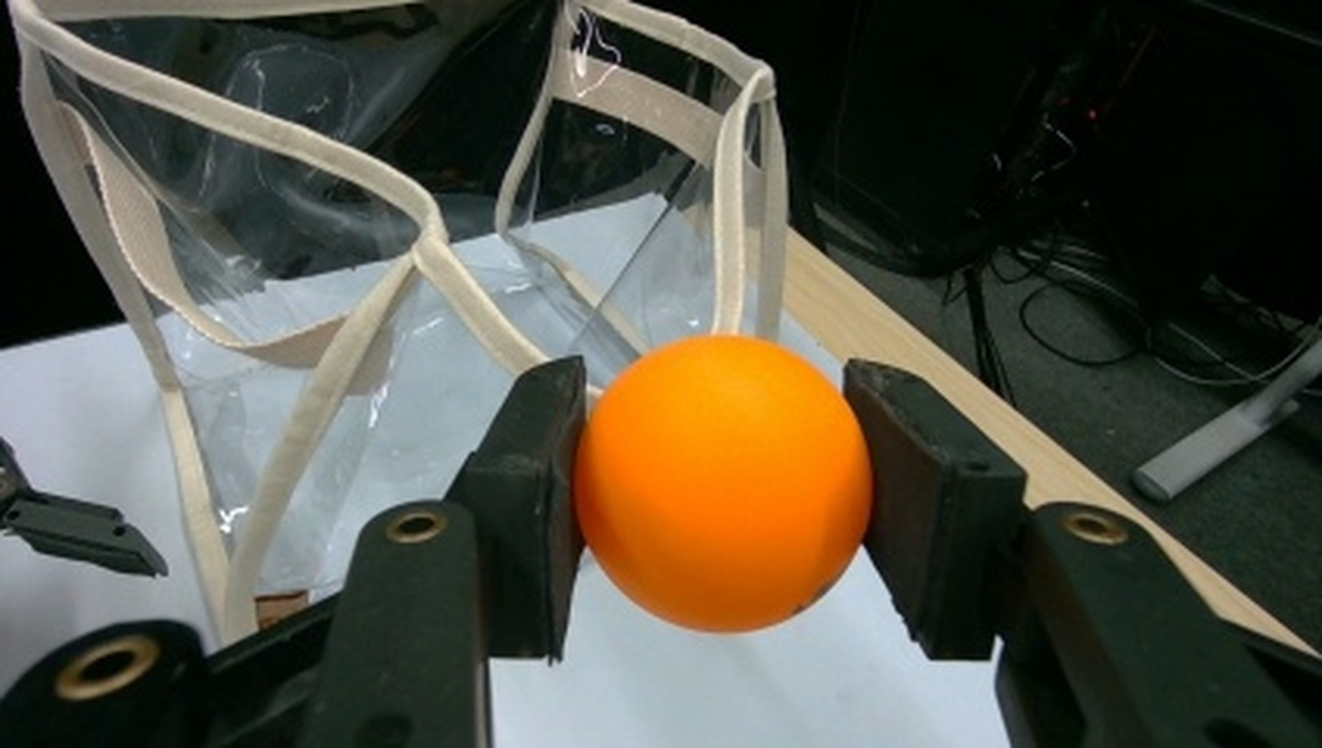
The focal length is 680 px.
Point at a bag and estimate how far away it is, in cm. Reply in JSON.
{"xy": [406, 197], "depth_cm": 20.7}
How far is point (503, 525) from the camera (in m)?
0.073
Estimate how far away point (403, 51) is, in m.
0.317
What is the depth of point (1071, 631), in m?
0.058
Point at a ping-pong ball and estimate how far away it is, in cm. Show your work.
Position in the image: (721, 465)
Edges: (723, 338), (723, 631)
Apparent size = 631 - 338 = 293 px
Actual size ≈ 3.8 cm
Distance = focal length × actual size / apparent size = 680 × 3.8 / 293 = 8.8 cm
